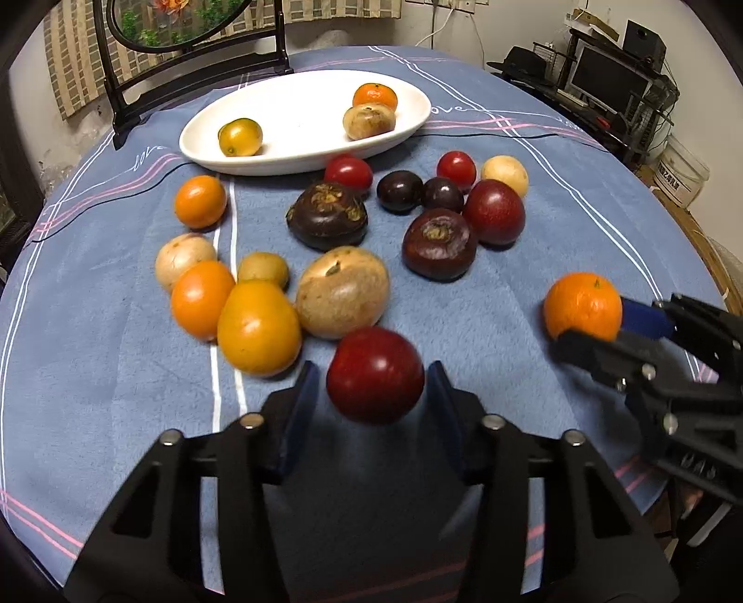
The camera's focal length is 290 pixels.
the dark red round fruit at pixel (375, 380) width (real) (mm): 34
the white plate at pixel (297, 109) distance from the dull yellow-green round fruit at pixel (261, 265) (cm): 24.8
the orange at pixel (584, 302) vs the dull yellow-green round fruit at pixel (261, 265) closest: orange
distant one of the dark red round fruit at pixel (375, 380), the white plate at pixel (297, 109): white plate
